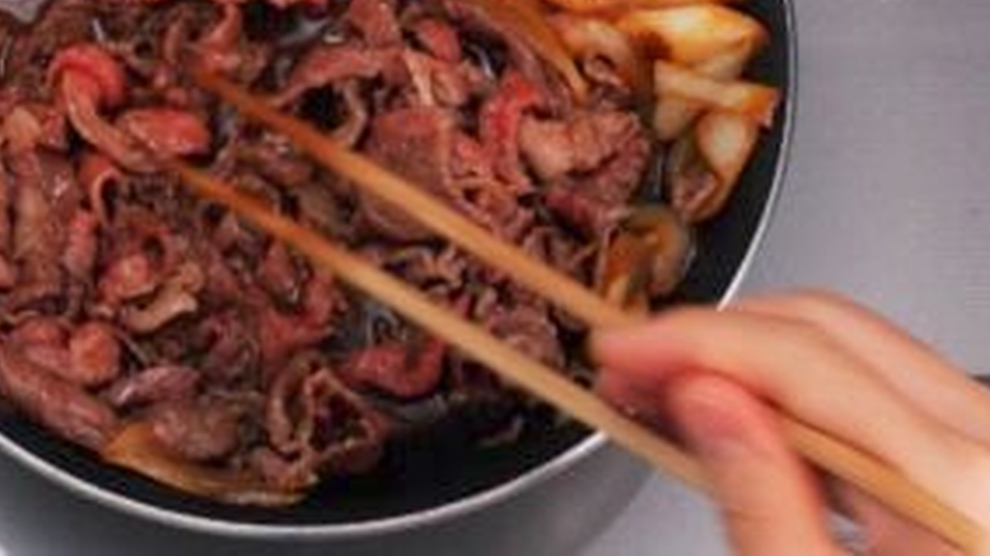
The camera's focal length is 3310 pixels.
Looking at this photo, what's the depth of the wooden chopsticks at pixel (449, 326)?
78.1 cm
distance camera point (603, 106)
91.2 cm
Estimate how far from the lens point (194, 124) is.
90.1 cm
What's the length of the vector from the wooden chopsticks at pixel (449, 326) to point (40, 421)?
14.1 cm
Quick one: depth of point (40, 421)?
87.0 cm
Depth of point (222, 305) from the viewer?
89.6 cm
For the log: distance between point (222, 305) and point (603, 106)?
11.9 cm
